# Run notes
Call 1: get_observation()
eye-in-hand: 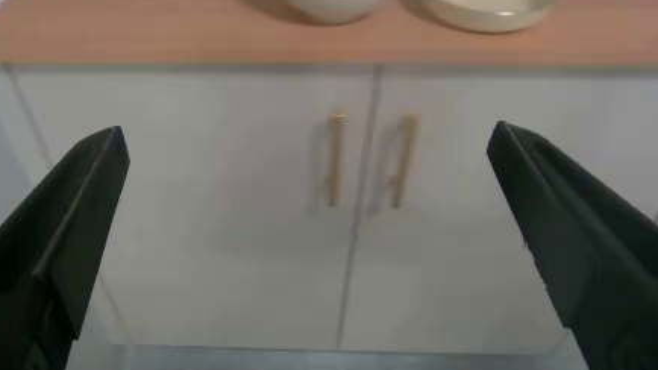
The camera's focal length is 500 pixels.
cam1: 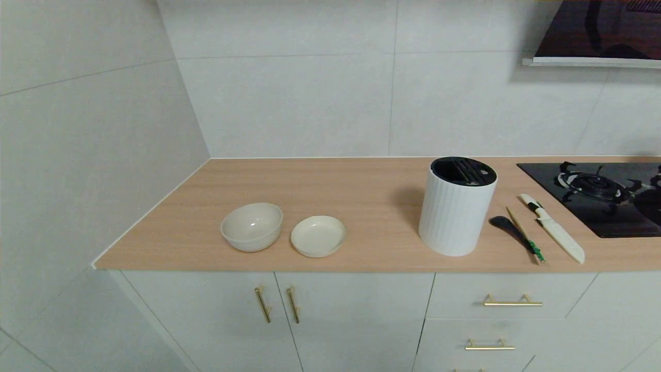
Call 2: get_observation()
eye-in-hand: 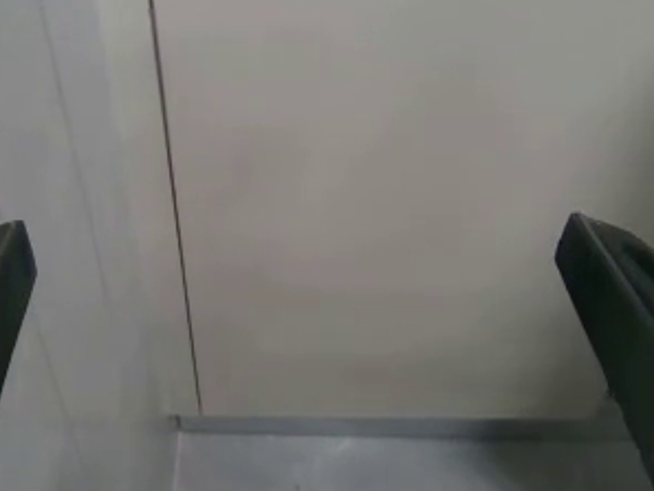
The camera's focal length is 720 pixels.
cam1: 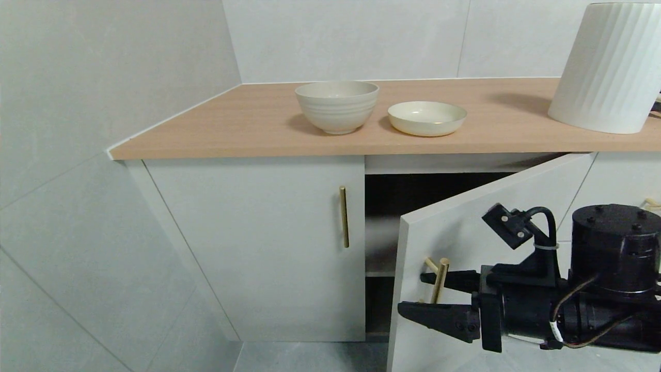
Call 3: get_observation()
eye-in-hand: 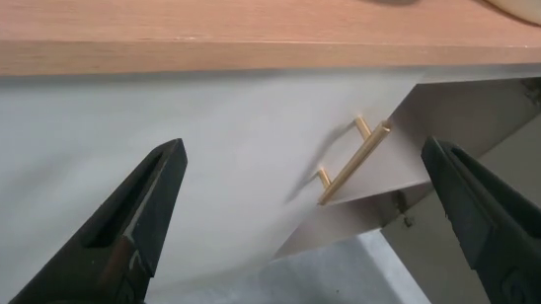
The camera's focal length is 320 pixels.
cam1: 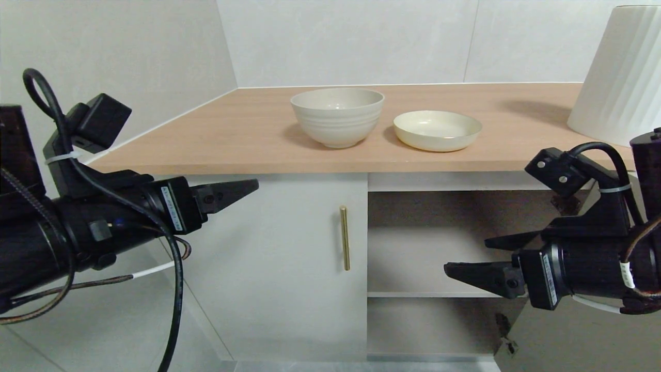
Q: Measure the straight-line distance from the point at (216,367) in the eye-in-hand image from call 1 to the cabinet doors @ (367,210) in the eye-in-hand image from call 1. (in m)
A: ~0.588 m
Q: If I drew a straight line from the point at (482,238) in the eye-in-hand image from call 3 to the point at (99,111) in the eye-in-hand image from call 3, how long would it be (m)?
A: ~0.203 m
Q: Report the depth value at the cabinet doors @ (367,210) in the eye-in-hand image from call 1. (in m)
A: ~0.670 m
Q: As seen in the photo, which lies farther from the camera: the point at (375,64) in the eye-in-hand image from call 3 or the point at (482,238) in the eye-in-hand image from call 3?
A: the point at (375,64) in the eye-in-hand image from call 3
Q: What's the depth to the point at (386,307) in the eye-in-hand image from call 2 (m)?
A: ~0.633 m
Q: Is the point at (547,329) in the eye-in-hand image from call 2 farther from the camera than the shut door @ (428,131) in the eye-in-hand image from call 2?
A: yes
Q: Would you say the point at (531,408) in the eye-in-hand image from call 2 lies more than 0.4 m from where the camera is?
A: yes
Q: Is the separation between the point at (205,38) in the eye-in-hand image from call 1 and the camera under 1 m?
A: yes
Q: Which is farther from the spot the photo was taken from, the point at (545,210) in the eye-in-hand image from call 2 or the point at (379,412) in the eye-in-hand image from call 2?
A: the point at (379,412) in the eye-in-hand image from call 2
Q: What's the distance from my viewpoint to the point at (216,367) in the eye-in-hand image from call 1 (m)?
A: ~1.039 m
